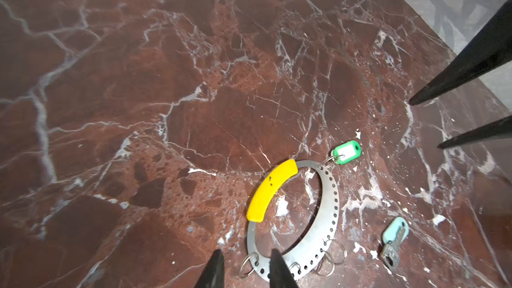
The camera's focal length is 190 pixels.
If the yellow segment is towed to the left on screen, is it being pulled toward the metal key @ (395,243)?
no
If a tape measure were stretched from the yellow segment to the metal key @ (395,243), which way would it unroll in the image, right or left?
right
